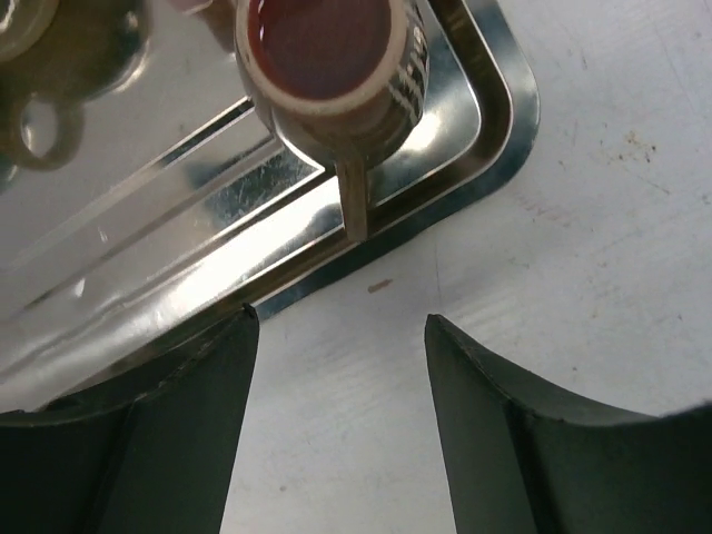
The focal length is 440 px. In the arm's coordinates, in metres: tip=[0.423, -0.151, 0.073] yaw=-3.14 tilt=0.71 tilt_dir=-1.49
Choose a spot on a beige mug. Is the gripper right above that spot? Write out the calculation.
Beige mug: pixel (335, 69)
Going straight down, the gripper lands at: (353, 287)
Offset right in the image: about 0.002 m
Offset up in the image: about 0.073 m
Image right, in the arm's axes = (cos(yaw), sin(yaw)) = (cos(-3.14), sin(-3.14)) = (-1.000, -0.002)
Image up, in the arm's axes = (-sin(yaw), cos(yaw)) = (0.002, -1.000)
Move = offset right * image right + offset up * image up = 0.002 * (-1.000, -0.002) + 0.073 * (0.002, -1.000) = (-0.002, -0.073) m
New position = tip + move = (0.423, -0.151) + (-0.002, -0.073) = (0.421, -0.224) m
Length of the move = sqrt((-0.002)^2 + (-0.073)^2) = 0.073 m
Lined up (within 0.02 m)? 0.073 >= 0.02, so no
